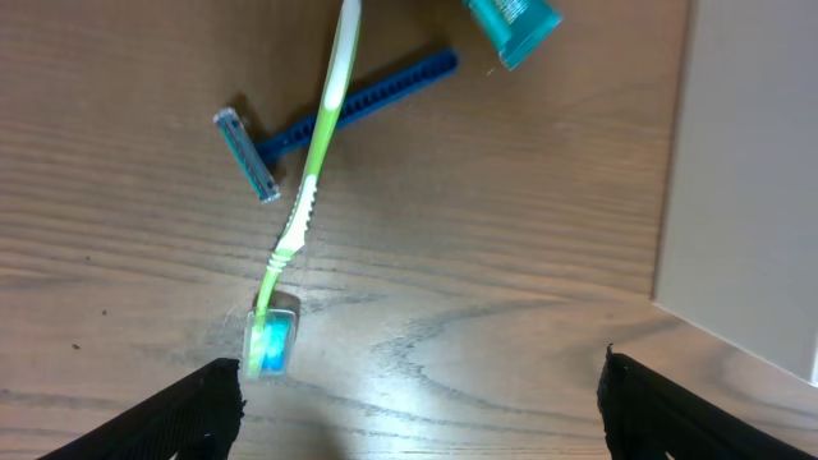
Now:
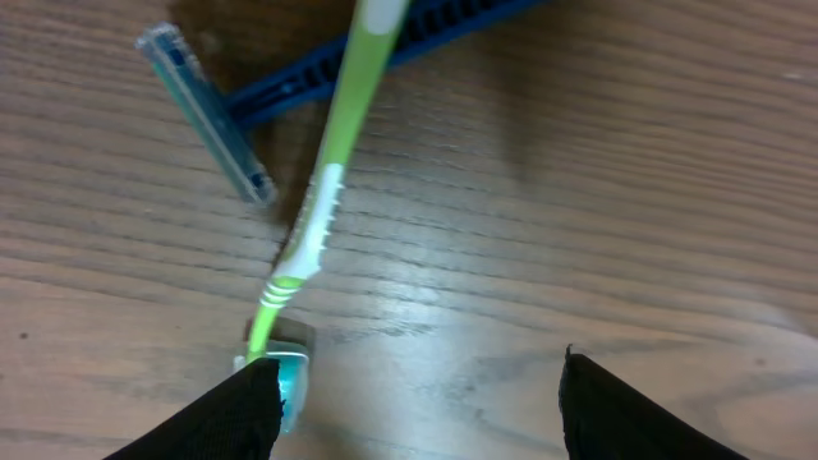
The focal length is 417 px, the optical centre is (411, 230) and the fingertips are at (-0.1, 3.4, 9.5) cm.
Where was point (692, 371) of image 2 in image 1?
[564, 324]
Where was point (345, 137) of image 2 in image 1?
[317, 161]
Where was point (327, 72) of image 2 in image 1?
[306, 131]
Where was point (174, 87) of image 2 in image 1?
[229, 140]
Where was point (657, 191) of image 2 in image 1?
[508, 193]
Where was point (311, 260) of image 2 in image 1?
[299, 236]
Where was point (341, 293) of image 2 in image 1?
[318, 271]
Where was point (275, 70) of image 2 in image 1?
[281, 132]
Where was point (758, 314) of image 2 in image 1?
[595, 277]
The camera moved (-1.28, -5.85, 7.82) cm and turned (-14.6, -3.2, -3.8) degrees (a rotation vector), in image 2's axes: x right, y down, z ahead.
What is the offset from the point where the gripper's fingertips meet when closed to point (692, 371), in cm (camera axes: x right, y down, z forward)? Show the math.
Match in image 1: (564, 324)
Lens distortion: small
Without the rotation = (564, 324) rotated by (14.6, 3.2, 3.8) degrees = (583, 228)
Parallax in y = 228 - 371 = -143 px
Pixels from centre = 228 - 230 = -2 px
Depth = (focal length * move down - pixels from centre * move ahead) / parallax = (417 * (-5.85) - (-2) * 7.82) / (-143) = (-2439.45 - (-15.64)) / (-143) = -2423.81 / (-143) = 16.9 cm
Right of the camera = (x - centre x) * depth / focal length = (692 - 411) * 16.9 / 417 = 11.4 cm
Down from the camera = (y - centre y) * depth / focal length = (371 - 230) * 16.9 / 417 = 5.7 cm
Offset = (right, down, depth) - fingertips = (11.4, 5.7, 16.9) - (-0.1, 3.4, 9.5) = (11.5, 2.3, 7.4) cm
Would closing now pinch that exact spot? no
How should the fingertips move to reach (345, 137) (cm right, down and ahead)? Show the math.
Match in image 1: (317, 161)
Lens distortion: small
Without the rotation = (317, 161) rotated by (14.6, 3.2, 3.8) degrees = (343, 40)
Parallax in y = 40 - 137 = -97 px
Pixels from centre = 40 - 230 = -190 px
Depth = (focal length * move down - pixels from centre * move ahead) / parallax = (417 * (-5.85) - (-190) * 7.82) / (-97) = (-2439.45 - (-1485.8)) / (-97) = -953.65 / (-97) = 9.8 cm
Right of the camera = (x - centre x) * depth / focal length = (345 - 411) * 9.8 / 417 = -1.6 cm
Down from the camera = (y - centre y) * depth / focal length = (137 - 230) * 9.8 / 417 = -2.2 cm
Offset = (right, down, depth) - fingertips = (-1.6, -2.2, 9.8) - (-0.1, 3.4, 9.5) = (-1.5, -5.6, 0.3) cm
Would closing now pinch that exact spot? no
